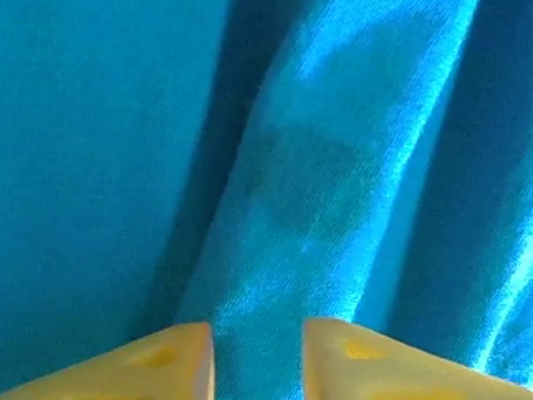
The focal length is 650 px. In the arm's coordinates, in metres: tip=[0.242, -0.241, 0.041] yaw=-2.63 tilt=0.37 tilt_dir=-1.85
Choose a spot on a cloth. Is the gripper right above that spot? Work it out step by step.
Cloth: pixel (121, 30)
Where the gripper would land: (240, 315)
Gap right in the image ~ -0.016 m
Gap up in the image ~ 0.046 m
Image right, in the arm's axes = (cos(yaw), sin(yaw)) = (cos(-2.63), sin(-2.63)) = (-0.872, -0.490)
Image up, in the arm's axes = (-sin(yaw), cos(yaw)) = (0.490, -0.872)
Move = gap right * image right + gap up * image up = -0.016 * (-0.872, -0.490) + 0.046 * (0.490, -0.872) = (0.036, -0.032) m
New position = tip + move = (0.242, -0.241) + (0.036, -0.032) = (0.278, -0.273) m
Distance to move = sqrt(0.036**2 + (-0.032)**2) = 0.048 m
Lined up (within 0.02 m)? 0.048 >= 0.02, so no
